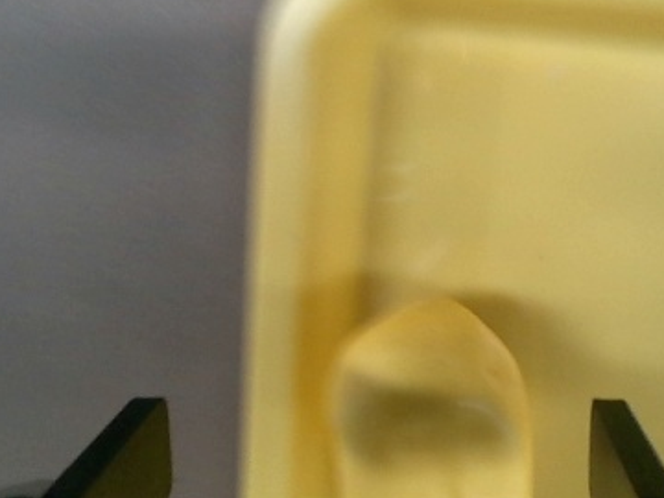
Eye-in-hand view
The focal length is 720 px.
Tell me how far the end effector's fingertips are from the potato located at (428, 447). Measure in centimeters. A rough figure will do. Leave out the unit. 4
